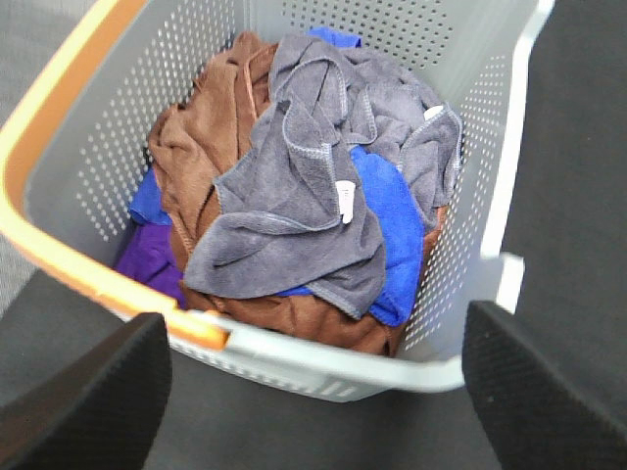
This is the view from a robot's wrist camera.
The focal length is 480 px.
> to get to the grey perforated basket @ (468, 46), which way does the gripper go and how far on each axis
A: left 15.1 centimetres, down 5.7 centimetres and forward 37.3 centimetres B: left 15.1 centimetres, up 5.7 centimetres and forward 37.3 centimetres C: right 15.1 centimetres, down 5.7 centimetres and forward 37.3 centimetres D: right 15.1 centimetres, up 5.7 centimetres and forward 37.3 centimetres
D
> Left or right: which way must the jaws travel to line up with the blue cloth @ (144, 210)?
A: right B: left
B
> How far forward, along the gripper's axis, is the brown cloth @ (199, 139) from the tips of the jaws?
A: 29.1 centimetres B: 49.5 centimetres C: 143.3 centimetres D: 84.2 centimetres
A
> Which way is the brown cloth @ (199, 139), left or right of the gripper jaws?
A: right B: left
B
